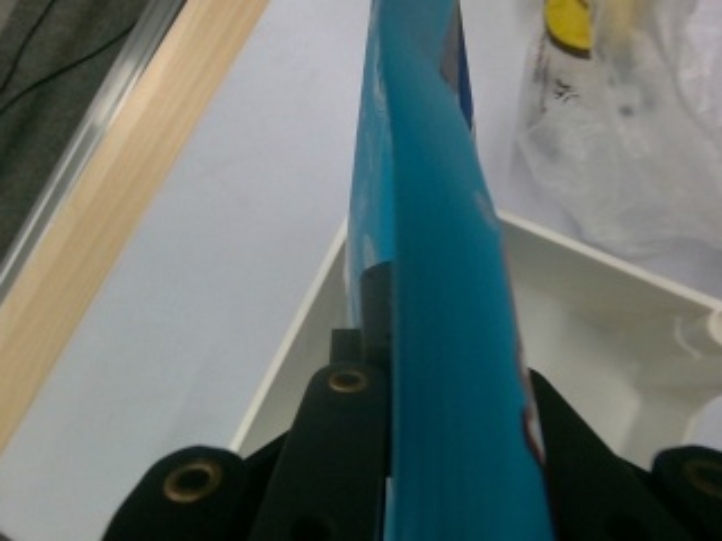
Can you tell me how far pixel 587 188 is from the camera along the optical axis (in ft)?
0.891

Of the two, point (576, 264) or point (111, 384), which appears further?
point (111, 384)

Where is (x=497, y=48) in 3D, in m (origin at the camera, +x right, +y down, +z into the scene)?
(0.097, -0.159, 0.349)

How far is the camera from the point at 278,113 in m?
0.356

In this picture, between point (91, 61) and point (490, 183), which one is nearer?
point (490, 183)

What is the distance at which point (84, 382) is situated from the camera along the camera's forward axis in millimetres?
330

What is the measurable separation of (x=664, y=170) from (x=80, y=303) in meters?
0.384

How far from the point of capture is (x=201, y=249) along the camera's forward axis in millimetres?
341

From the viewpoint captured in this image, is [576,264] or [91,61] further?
[91,61]

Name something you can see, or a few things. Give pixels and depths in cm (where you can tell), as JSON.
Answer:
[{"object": "pouch", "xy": [441, 280]}, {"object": "bag", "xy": [709, 136], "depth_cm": 20.0}, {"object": "tray", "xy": [608, 305], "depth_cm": 27.4}]

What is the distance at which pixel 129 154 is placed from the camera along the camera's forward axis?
384mm

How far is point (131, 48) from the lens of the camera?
119.0 centimetres

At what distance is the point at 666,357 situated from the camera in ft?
0.861

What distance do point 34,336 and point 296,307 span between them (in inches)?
8.07

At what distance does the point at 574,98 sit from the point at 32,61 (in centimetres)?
139.1

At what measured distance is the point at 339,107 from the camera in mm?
351

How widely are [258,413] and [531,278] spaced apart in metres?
0.174

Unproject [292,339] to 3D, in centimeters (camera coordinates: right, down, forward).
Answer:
(-3.4, 3.3, 23.8)
